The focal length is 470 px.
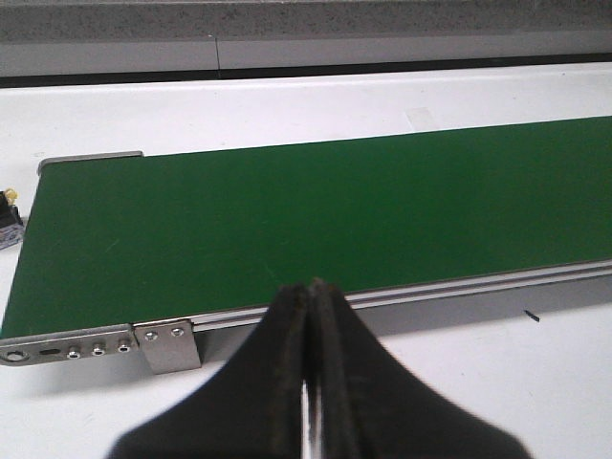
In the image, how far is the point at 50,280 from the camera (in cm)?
30.1

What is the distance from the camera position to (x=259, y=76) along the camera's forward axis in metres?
0.58

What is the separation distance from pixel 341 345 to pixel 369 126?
0.47 meters

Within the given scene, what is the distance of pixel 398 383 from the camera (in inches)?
2.90

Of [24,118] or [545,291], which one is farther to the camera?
[24,118]

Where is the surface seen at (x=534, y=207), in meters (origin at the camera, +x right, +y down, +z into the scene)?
(0.176, -0.001, 0.365)

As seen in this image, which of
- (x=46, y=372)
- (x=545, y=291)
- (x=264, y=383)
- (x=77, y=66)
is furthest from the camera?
(x=77, y=66)

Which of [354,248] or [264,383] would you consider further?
[354,248]

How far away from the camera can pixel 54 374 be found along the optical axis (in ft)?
1.09

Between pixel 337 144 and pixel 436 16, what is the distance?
0.832ft

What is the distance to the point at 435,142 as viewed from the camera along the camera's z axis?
1.350 ft

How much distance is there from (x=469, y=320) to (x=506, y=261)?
7.1 centimetres

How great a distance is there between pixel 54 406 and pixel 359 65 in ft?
1.60

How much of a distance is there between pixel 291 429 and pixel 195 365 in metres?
0.29

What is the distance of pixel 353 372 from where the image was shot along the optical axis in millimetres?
76

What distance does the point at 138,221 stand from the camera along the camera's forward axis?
33.7 cm

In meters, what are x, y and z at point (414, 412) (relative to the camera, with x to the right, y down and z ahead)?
(0.015, 0.029, 0.066)

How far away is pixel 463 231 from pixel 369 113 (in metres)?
0.24

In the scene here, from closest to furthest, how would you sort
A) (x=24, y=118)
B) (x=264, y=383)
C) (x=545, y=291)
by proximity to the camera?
1. (x=264, y=383)
2. (x=545, y=291)
3. (x=24, y=118)

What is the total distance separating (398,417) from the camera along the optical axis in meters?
0.07

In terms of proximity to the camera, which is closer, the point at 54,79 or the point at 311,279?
the point at 311,279

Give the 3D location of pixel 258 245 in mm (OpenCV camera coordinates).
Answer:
(-34, 26, 328)

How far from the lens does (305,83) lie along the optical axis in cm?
57.8
